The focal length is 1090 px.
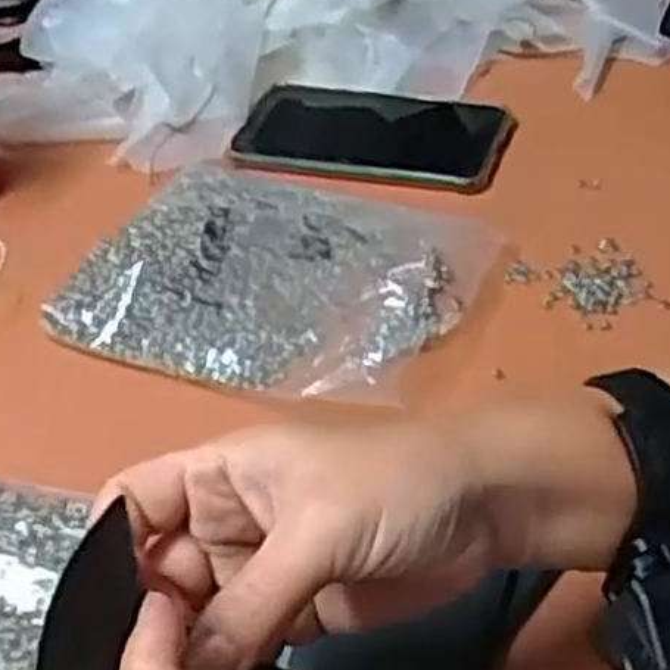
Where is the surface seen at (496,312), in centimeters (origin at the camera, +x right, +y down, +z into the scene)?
(8.1, -1.1, 53.8)

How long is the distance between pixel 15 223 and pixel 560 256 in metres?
0.32

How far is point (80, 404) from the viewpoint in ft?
1.86

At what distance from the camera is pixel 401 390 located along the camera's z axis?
0.50 metres

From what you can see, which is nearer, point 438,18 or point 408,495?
point 408,495

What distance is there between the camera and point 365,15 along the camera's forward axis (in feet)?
2.28

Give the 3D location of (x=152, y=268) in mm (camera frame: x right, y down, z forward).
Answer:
(-92, -33, 577)

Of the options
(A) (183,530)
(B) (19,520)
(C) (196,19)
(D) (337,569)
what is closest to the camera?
(D) (337,569)

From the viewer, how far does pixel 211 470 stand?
0.32 m

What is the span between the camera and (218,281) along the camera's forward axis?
572 millimetres

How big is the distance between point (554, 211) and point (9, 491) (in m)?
0.34

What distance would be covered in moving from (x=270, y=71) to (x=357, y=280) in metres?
0.20

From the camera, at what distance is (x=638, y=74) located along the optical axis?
0.66 metres

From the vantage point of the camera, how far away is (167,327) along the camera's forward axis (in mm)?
561

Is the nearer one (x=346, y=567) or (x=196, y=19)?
(x=346, y=567)

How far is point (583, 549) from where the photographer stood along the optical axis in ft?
1.12

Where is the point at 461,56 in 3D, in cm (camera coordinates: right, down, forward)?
(8.0, -17.3, 68.8)

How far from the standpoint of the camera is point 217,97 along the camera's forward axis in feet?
2.21

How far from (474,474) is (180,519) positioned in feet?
0.29

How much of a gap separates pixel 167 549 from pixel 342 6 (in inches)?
18.18

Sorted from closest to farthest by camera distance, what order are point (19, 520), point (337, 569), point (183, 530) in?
point (337, 569) → point (183, 530) → point (19, 520)

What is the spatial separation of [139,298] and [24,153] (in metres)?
0.19

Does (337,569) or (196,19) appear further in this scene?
(196,19)
